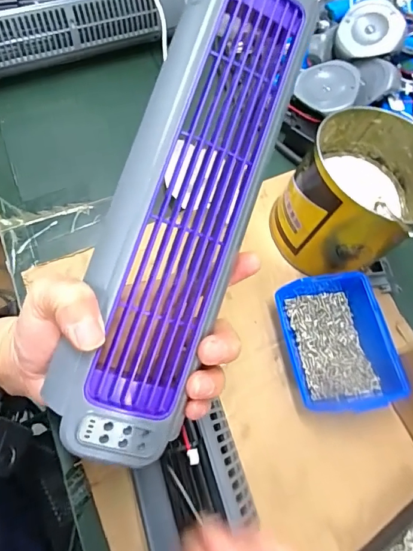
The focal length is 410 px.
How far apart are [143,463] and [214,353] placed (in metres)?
0.07

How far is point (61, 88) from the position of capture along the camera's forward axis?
1.565 ft

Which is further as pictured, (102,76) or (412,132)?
(102,76)

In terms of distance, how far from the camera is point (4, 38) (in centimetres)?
41.7

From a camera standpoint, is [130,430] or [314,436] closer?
[130,430]

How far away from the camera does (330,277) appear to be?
387mm

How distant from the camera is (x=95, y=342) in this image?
0.20 meters

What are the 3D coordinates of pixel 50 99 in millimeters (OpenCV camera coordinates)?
(-194, -219, 471)

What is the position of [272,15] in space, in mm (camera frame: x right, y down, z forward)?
(38, -152, 224)

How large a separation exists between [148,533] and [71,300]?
20.1 cm

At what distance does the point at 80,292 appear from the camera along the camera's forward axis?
0.20 metres

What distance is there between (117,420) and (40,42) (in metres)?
0.43

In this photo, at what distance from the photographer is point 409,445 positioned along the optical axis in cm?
38.7

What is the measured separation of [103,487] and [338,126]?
1.208 feet

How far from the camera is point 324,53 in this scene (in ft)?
1.60

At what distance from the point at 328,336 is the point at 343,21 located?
374mm

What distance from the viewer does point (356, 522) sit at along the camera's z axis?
0.36 metres

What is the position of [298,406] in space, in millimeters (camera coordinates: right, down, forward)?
(80, 112, 389)

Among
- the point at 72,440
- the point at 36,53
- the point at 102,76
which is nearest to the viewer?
the point at 72,440

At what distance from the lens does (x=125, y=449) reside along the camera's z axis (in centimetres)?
22.3

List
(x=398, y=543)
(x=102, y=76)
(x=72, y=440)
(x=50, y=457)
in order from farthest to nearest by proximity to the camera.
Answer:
(x=102, y=76) > (x=50, y=457) > (x=398, y=543) > (x=72, y=440)

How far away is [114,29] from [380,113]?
334 mm

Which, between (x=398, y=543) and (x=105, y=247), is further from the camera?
(x=398, y=543)
